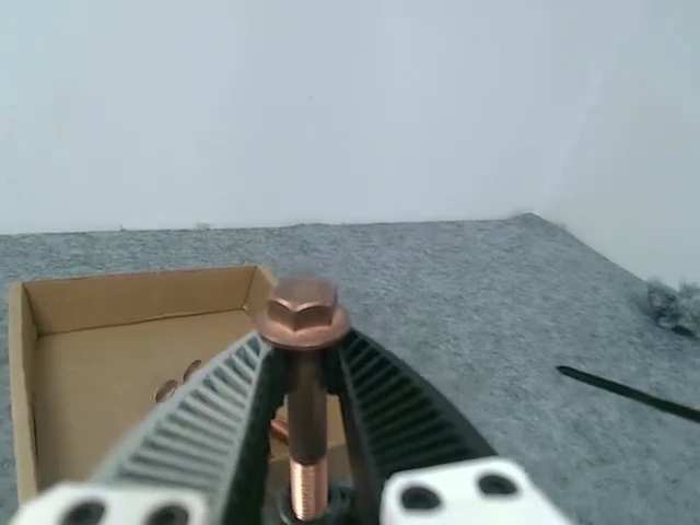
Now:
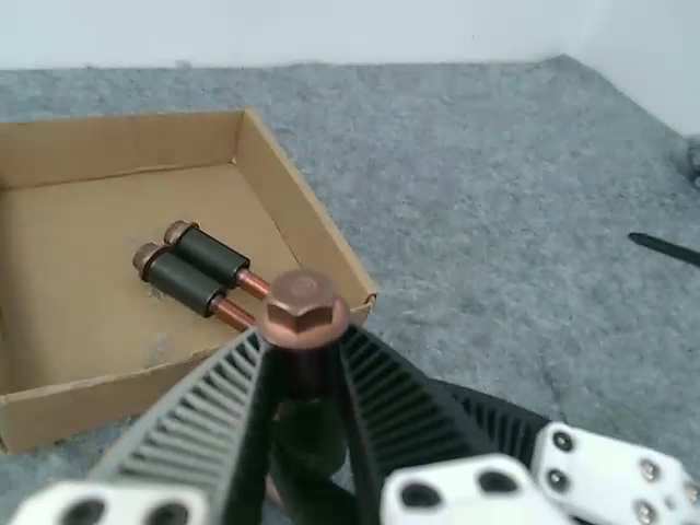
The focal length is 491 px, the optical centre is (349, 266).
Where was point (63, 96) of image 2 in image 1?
[99, 255]
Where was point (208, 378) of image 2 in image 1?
on the gripper
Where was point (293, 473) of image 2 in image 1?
moved
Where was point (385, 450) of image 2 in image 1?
on the gripper
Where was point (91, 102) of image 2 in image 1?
[123, 259]
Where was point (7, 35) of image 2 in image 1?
[55, 204]
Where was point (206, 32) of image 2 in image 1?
[224, 201]
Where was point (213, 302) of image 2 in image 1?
hidden
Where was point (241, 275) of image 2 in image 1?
hidden
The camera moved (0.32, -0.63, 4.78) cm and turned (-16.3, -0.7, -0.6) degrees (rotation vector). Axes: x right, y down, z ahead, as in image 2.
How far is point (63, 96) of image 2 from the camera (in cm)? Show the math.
Same point in image 1: (99, 255)
Lens distortion: small
Corrected for the turn = (99, 255) rotated by (16.3, 0.7, 0.6) degrees = (95, 108)
Parallax in x = 95 - 63 = 32 px
Pixels from centre = 95 - 349 = -254 px
Depth = (focal length * move right - pixels from centre * move ahead) / parallax = (491 * 0.32 - (-254) * 4.78) / 32 = (157.12 - (-1214.12)) / 32 = 1371.24 / 32 = 42.9 cm
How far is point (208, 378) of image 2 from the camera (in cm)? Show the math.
Same point in image 1: it moves with the camera, so can't triangulate
Depth by eye ~ 10.6 cm
